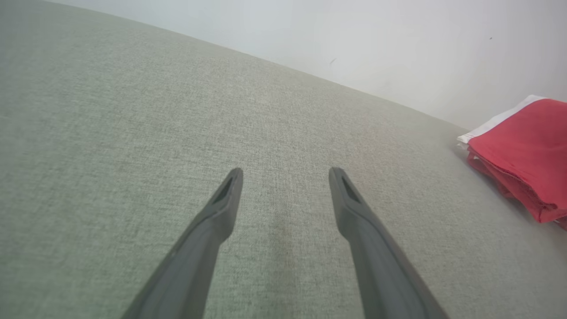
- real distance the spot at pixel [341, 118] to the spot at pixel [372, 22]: 39 cm
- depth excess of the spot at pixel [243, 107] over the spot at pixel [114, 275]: 11 cm
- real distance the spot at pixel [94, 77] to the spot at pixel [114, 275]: 17 cm
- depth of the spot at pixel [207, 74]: 23 cm
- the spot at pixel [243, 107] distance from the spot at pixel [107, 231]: 15 cm
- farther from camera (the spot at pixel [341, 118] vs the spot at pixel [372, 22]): the spot at pixel [372, 22]
